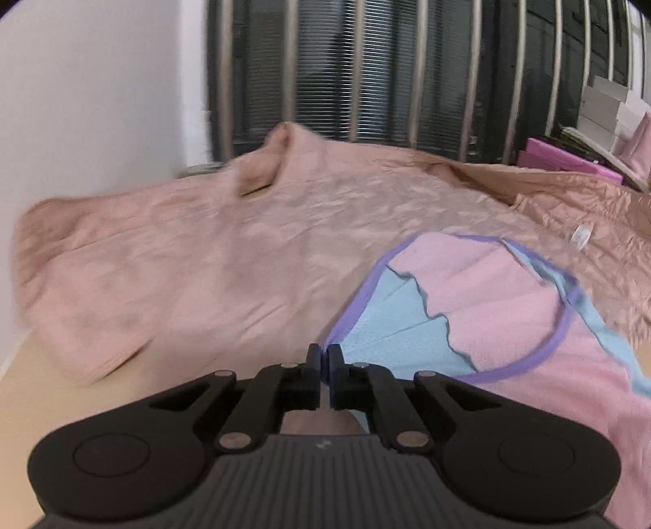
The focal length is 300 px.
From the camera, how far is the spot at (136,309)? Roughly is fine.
about 22 centimetres
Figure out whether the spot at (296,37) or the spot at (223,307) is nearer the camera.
the spot at (223,307)
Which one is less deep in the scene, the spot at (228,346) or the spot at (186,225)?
the spot at (228,346)
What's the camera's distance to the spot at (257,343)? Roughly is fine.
about 20 centimetres
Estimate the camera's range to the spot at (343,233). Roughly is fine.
about 34 centimetres
